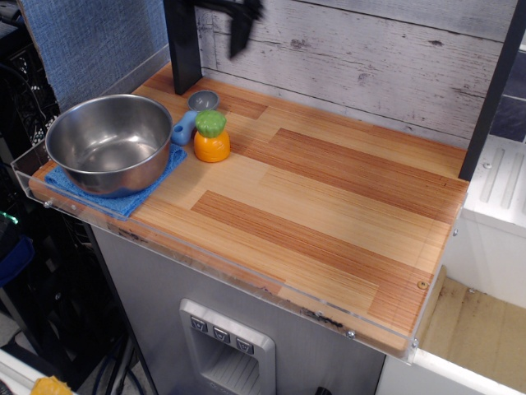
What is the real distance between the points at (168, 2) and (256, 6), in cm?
8.1
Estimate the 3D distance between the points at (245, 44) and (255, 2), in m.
0.048
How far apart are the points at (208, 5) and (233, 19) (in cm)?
3.2
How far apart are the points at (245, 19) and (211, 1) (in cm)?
3.6
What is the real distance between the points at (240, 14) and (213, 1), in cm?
3.3
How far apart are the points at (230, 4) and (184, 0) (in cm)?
4.6
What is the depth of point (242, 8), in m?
0.409
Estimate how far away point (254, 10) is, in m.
0.415
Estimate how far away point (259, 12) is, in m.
0.415
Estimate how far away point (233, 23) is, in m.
0.420
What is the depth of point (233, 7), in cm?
41.1
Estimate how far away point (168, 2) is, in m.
0.437
